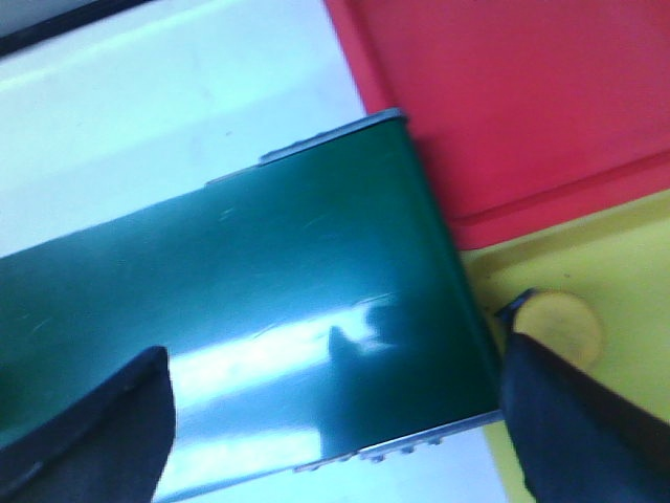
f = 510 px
Can you tell me which way the gripper should slide sideways to avoid the red tray at pixel (536, 102)? Answer in JSON.
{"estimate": "left"}

How must the yellow tray at pixel (608, 257) translate in the camera frame (left/right, up/down, forward/back) to arrive where the red tray at pixel (536, 102) is? Use inches. Positive means left and down and forward. Answer in JSON.
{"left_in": 1.3, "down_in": -3.8, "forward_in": 0.8}

